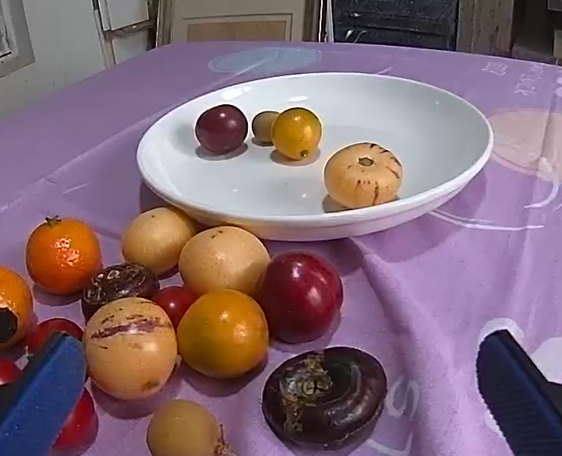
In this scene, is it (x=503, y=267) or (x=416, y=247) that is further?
(x=416, y=247)

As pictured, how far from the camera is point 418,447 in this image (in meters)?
0.164

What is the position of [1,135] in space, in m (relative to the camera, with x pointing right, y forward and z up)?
(-0.358, 0.530, 0.115)

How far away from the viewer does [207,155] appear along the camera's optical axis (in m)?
0.376

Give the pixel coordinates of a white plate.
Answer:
(436,189)

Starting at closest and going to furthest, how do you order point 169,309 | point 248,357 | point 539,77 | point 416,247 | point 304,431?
1. point 304,431
2. point 248,357
3. point 169,309
4. point 416,247
5. point 539,77

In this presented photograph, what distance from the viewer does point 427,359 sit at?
7.58 inches

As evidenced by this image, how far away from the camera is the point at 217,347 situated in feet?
0.621

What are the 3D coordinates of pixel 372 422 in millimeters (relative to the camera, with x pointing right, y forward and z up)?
(37, 180, -79)

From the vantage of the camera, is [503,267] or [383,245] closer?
[503,267]

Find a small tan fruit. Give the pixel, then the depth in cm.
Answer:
(182, 436), 15.9 cm

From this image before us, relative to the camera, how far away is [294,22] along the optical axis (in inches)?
53.54

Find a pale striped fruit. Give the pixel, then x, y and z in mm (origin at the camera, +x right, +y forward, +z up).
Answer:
[363, 175], at (47, 271, 30)

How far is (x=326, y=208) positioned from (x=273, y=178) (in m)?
0.059

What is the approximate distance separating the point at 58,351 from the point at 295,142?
0.269m

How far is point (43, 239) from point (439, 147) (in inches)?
11.08

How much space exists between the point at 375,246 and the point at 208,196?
0.121 metres

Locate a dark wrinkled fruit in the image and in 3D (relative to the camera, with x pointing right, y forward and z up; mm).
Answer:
(324, 397), at (16, 171, -63)

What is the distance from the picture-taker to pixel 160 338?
0.187 m

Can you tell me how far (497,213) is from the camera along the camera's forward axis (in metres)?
0.291

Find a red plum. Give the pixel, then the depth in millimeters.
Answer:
(301, 296), 206 millimeters

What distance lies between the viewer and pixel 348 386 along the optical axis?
17.1 cm
